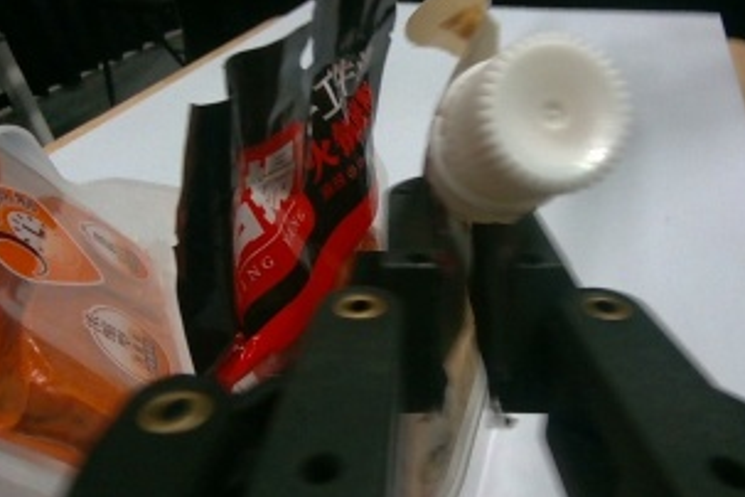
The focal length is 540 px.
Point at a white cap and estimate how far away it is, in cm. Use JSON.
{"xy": [529, 126], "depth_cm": 7.3}
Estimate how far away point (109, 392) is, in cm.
15.3
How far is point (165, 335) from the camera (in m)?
0.21
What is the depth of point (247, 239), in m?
0.11
